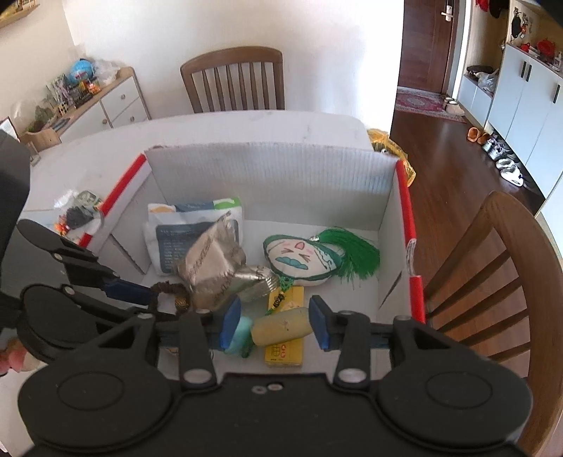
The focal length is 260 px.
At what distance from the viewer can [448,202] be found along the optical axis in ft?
4.196

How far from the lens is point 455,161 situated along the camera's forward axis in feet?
4.935

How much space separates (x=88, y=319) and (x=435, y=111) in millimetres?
2716

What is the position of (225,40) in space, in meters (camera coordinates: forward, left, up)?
(0.887, 0.222, 0.879)

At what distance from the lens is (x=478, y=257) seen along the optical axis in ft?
3.232

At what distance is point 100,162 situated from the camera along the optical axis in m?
0.481

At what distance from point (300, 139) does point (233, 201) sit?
218mm

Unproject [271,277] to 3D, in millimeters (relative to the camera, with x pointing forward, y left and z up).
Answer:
(230, 4, -33)

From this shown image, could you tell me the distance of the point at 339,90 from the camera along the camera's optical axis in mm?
1041

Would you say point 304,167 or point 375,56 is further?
point 375,56

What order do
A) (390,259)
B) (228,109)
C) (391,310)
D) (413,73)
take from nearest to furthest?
(391,310), (390,259), (228,109), (413,73)

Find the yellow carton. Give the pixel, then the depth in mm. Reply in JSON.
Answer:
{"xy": [285, 351], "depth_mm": 196}

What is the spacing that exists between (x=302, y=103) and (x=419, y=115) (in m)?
1.456

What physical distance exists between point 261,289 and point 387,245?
4.98 inches

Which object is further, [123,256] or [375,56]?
[375,56]

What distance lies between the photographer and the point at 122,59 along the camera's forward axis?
92.1 cm

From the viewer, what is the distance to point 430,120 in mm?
1845

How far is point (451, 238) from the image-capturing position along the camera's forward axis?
113.1 cm
